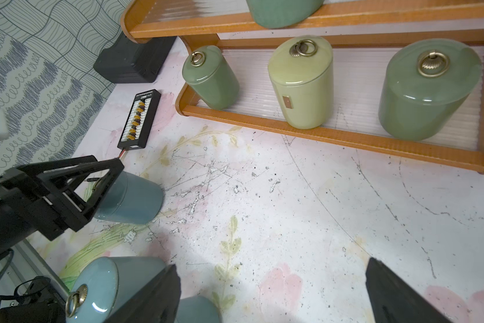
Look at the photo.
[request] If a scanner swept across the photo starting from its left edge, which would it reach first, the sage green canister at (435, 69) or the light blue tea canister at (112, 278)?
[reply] the light blue tea canister
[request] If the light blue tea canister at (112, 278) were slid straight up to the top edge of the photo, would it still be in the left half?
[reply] yes
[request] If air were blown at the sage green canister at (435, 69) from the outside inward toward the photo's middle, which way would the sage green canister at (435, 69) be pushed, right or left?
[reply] left
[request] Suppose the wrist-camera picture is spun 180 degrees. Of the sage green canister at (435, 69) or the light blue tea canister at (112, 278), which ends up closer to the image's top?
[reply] the light blue tea canister
